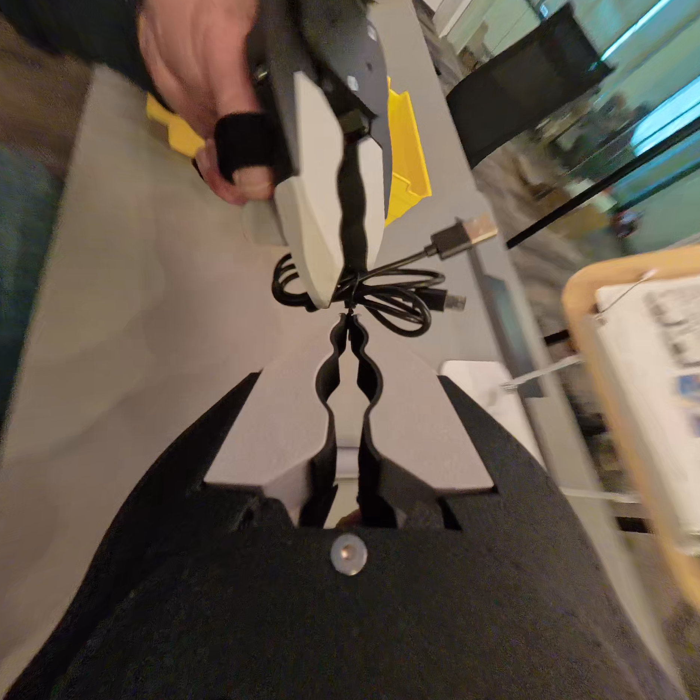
**Question:** Work out how far the spot at (415, 195) is from the spot at (695, 154). Measure in cm. Digits only.
**Answer:** 683.0

**Question:** From the camera, how far is the spot at (283, 204)? Measure in cm. Digits only.
**Answer:** 12.7

**Question:** How far is the spot at (158, 44) to the spot at (695, 440)? Measure in cm. Digits only.
**Answer:** 47.2

**Question:** What's the range from the camera to the spot at (606, 404)? Measure in cm. Digits only.
**Answer:** 29.8

**Question:** please estimate depth for the spot at (515, 536)
Measure in cm. Digits only.
**Answer:** 5.7

